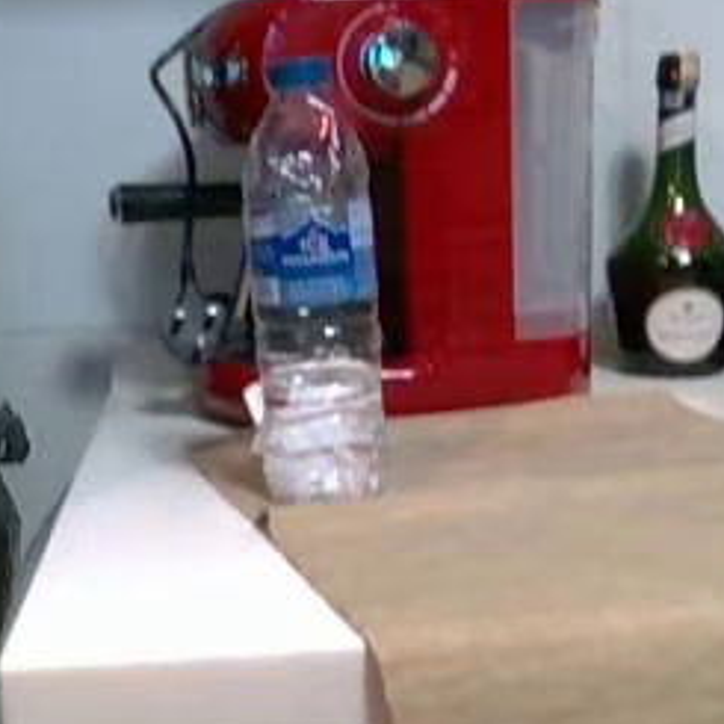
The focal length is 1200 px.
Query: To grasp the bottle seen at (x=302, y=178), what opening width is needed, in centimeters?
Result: Looks like 6.0 centimeters.
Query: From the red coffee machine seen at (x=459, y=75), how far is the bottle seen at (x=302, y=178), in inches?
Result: About 8.3 inches apart.
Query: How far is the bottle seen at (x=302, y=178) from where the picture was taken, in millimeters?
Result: It's 552 millimeters away.
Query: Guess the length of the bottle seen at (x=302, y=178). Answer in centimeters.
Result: My estimate is 20.7 centimeters.
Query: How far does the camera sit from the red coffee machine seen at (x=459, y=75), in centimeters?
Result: Roughly 71.9 centimeters.
